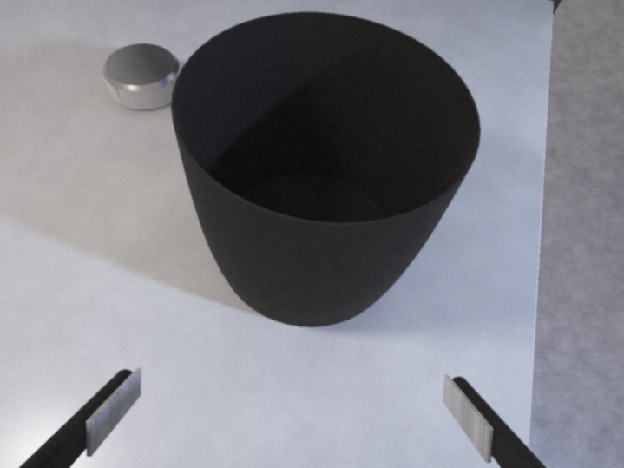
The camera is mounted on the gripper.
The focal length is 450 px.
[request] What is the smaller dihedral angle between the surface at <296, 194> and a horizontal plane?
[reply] roughly 0°
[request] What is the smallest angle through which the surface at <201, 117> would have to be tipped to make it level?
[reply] roughly 89°
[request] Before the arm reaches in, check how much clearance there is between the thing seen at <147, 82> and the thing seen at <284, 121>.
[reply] roughly 15.3 cm
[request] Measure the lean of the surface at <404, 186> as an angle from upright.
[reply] roughly 6°
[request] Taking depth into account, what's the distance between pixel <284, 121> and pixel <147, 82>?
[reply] roughly 18.2 cm
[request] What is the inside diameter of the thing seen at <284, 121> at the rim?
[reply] roughly 19.7 cm
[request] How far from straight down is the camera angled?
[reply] roughly 34°
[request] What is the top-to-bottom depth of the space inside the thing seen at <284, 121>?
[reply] roughly 17.4 cm
